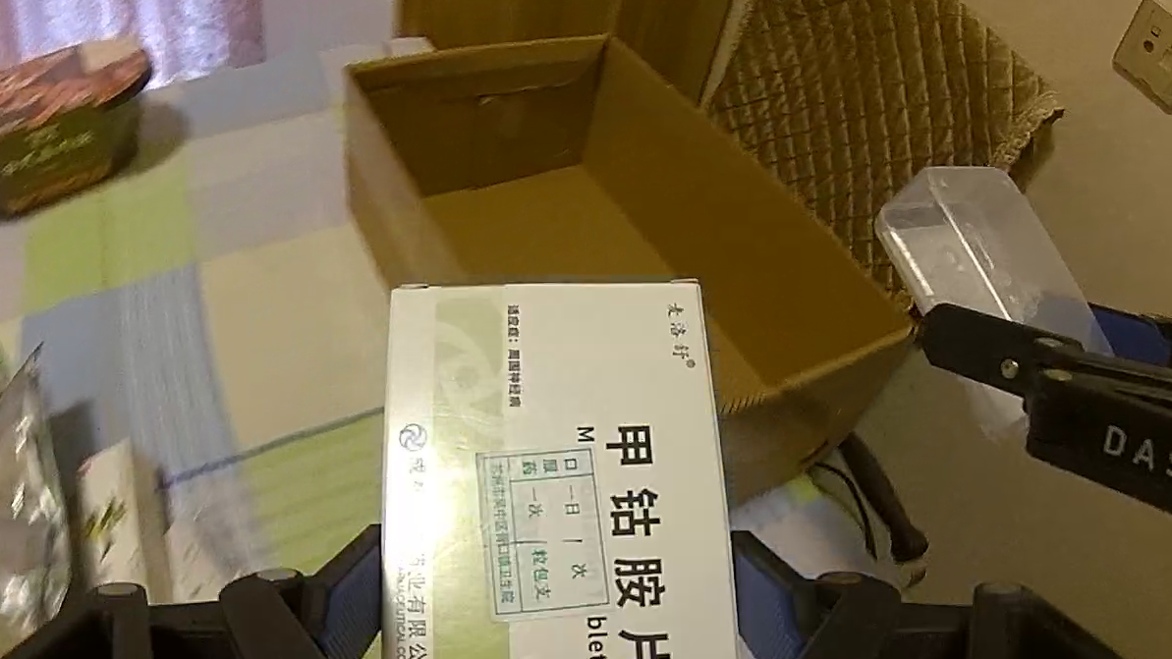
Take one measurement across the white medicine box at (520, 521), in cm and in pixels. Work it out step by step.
Actual span ≈ 6.7 cm
Opposite edges: (384, 521), (727, 521)
Span in the image = 727 − 384 = 343 px
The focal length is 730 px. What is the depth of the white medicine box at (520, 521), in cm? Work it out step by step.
Distance from the camera = focal length × actual span ÷ span in the image = 730 × 6.7 ÷ 343 = 14.3 cm
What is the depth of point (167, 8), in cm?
126.0
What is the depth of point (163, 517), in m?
0.36
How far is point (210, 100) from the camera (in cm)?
62.4
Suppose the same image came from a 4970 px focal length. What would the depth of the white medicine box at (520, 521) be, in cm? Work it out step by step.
Distance from the camera = focal length × actual span ÷ span in the image = 4970 × 6.7 ÷ 343 = 97.1 cm
